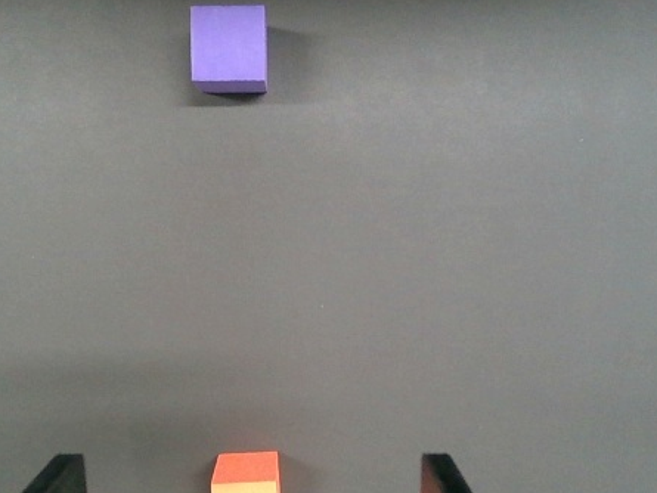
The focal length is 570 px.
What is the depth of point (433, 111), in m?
0.540
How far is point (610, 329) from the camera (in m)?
0.568
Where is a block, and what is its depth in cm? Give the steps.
Position in the image: (228, 33)
Endpoints: (228, 6), (228, 92)
Size in the image = 92 - 6 = 86 px
True size ≈ 7.0 cm
Depth = focal length * true size / size in the image = 570 * 7.0 / 86 = 46.4 cm
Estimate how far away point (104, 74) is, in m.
0.536
